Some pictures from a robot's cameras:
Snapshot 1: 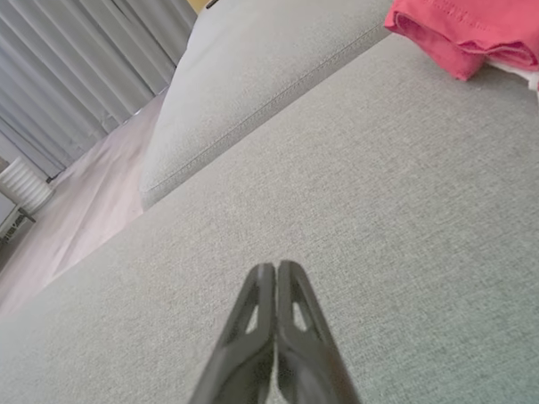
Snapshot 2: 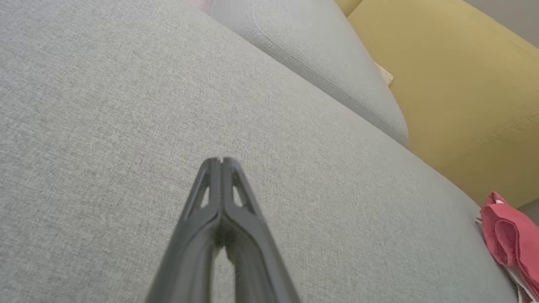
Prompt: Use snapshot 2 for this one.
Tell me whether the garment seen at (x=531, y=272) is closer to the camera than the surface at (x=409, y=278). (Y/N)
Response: N

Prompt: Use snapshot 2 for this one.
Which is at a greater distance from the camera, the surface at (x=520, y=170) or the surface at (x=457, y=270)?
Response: Seen from the camera, of the surface at (x=520, y=170) and the surface at (x=457, y=270) the further one is the surface at (x=520, y=170).

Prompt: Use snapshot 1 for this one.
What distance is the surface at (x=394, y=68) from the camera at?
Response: The surface at (x=394, y=68) has a depth from the camera of 13.8 inches.

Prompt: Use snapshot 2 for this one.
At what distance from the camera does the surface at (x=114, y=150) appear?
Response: The estimated depth of the surface at (x=114, y=150) from the camera is 7.2 inches.

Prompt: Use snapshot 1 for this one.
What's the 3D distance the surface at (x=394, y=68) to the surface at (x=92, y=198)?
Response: The straight-line distance between the surface at (x=394, y=68) and the surface at (x=92, y=198) is 96.0 inches.

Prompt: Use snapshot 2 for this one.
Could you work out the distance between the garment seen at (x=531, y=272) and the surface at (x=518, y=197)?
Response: A straight line from the garment seen at (x=531, y=272) to the surface at (x=518, y=197) would be 20.1 inches long.

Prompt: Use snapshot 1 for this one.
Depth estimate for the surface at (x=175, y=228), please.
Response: Along the camera's viewing axis, the surface at (x=175, y=228) is 14.6 inches out.

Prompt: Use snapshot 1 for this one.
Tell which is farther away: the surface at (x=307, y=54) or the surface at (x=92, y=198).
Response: Checking the surface at (x=307, y=54) against the surface at (x=92, y=198), the farther from the camera turns out to be the surface at (x=92, y=198).

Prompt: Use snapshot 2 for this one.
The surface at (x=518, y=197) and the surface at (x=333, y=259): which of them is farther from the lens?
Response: Given the surface at (x=518, y=197) and the surface at (x=333, y=259), the farther one from the lens is the surface at (x=518, y=197).

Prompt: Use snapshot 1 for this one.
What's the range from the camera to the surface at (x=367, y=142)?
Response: Seen from the camera, the surface at (x=367, y=142) lies at a depth of 11.2 inches.

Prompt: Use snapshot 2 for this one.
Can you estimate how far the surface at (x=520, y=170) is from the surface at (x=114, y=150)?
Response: From the surface at (x=114, y=150) to the surface at (x=520, y=170) it is 37.3 inches.

